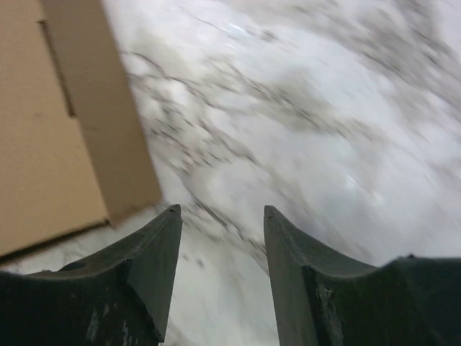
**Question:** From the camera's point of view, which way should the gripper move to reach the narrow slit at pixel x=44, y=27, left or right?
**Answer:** left

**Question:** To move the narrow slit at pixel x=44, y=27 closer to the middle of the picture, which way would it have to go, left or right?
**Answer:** right

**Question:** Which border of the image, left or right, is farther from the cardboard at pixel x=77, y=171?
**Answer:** right

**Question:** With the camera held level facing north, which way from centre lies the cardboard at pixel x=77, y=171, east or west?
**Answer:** west

